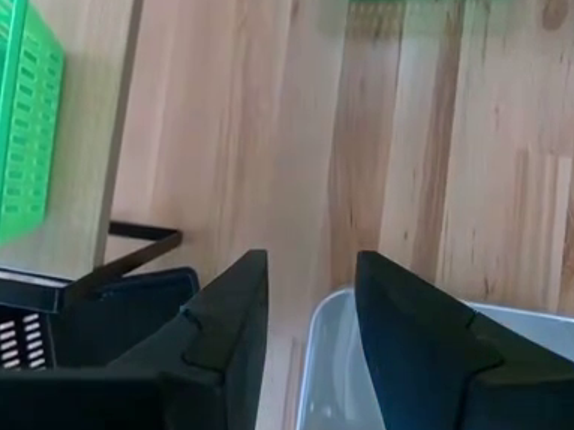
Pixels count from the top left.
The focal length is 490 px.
[request] In the wrist view, how should the gripper be shifted to sit in line with the black basket seen at [81, 336], in cm? Say it as you would aloud.
[reply] Left sixteen centimetres and down eighteen centimetres
[request] What is the remaining forward travel for the fingers to reach the black basket seen at [81, 336], in cm? Say it as you would aloud.
[reply] Twenty-two centimetres
